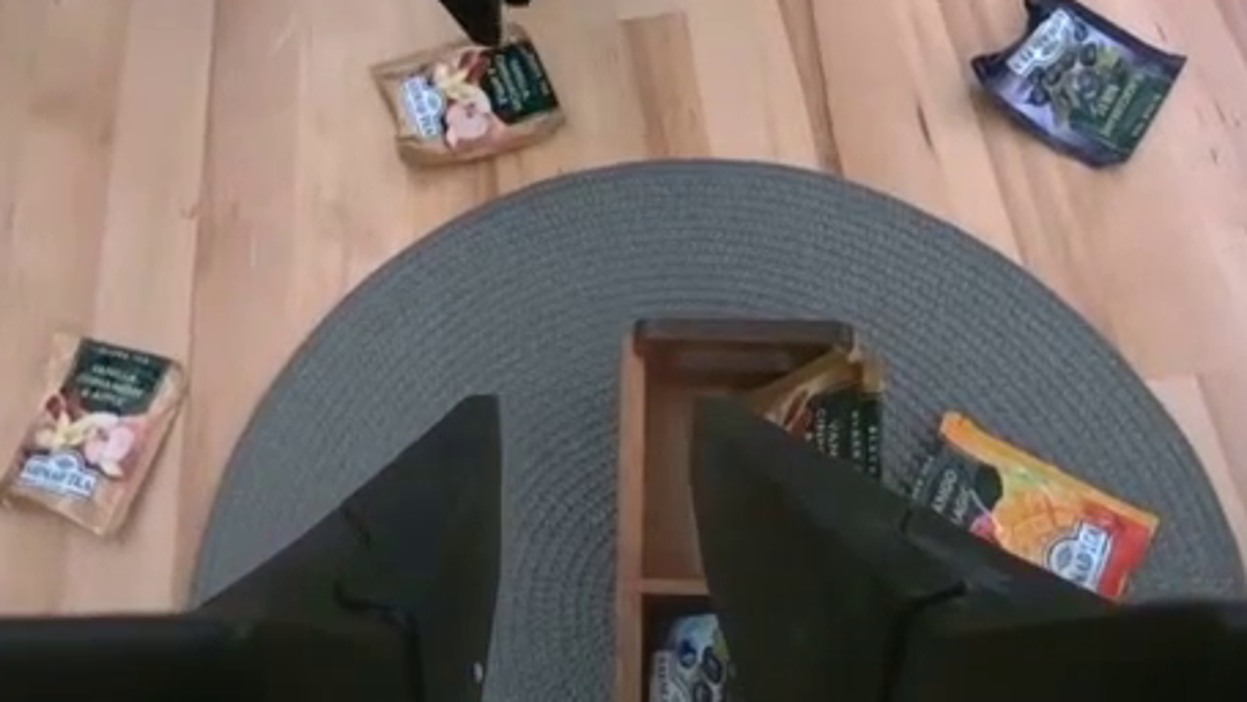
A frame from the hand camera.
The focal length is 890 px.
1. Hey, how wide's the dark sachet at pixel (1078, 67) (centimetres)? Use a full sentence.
To grasp the dark sachet at pixel (1078, 67), the gripper must open about 6.7 cm.
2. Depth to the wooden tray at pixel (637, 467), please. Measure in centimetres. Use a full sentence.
The camera is separated from the wooden tray at pixel (637, 467) by 28.9 cm.
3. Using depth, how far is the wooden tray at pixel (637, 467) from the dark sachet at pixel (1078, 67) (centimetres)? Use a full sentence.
The wooden tray at pixel (637, 467) and the dark sachet at pixel (1078, 67) sit about 26.1 cm from each other.
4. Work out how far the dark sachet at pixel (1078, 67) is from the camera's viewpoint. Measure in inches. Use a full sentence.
The dark sachet at pixel (1078, 67) is at a depth of 14.6 in.
